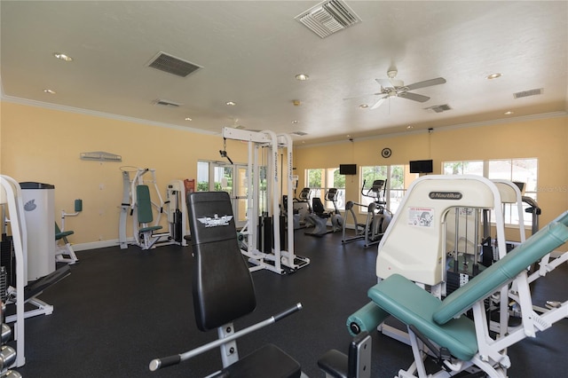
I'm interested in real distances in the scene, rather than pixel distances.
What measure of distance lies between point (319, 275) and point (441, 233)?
237 centimetres

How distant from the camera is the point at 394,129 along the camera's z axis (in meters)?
6.85

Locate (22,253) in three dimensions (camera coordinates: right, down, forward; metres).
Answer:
(-2.06, 0.51, 2.09)

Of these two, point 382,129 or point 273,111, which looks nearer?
point 273,111

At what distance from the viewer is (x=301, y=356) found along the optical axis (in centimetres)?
215

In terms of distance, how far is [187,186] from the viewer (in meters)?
6.48

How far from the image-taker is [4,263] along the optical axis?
241cm

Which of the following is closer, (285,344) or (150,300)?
(285,344)

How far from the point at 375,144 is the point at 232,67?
5612 millimetres

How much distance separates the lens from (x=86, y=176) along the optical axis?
17.4ft

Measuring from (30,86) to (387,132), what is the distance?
7.41 meters

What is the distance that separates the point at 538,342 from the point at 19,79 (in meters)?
6.67

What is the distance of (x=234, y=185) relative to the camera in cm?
789

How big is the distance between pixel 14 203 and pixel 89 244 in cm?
399

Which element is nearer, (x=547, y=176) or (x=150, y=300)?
(x=150, y=300)

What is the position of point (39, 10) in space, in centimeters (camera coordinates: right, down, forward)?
(-206, -150, 223)

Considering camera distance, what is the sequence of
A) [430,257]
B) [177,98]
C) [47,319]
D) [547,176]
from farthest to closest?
[547,176] > [177,98] > [47,319] > [430,257]

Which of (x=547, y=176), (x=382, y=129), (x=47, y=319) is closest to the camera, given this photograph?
(x=47, y=319)

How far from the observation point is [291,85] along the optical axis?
3855 millimetres

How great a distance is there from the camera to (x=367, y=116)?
556 cm

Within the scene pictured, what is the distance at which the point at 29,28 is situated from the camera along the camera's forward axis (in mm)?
2477

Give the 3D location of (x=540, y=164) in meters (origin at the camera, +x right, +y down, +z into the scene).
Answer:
(5.15, -0.49, 5.31)

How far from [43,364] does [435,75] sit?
497cm
